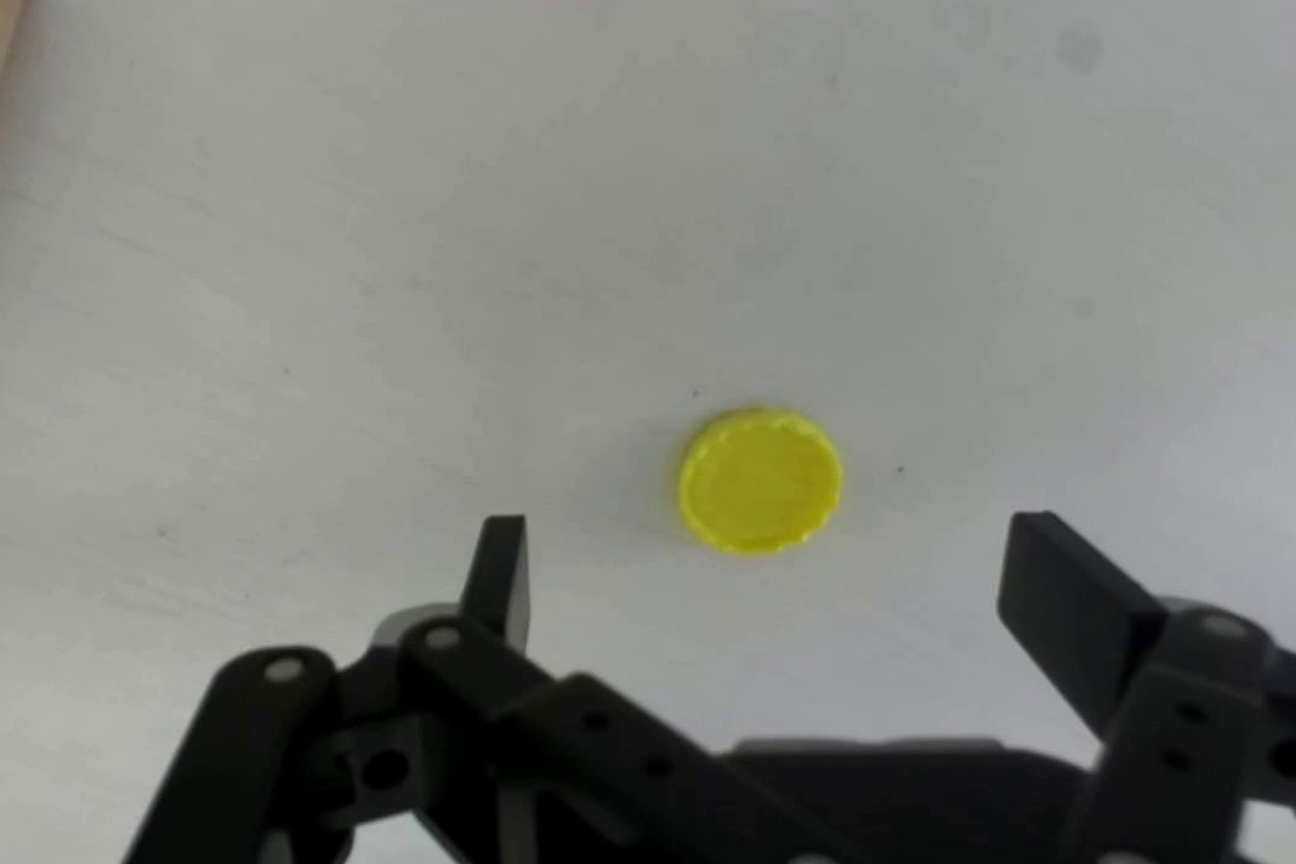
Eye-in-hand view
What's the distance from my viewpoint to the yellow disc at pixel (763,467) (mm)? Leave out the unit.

171

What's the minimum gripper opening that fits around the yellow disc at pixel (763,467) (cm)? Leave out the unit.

3.2

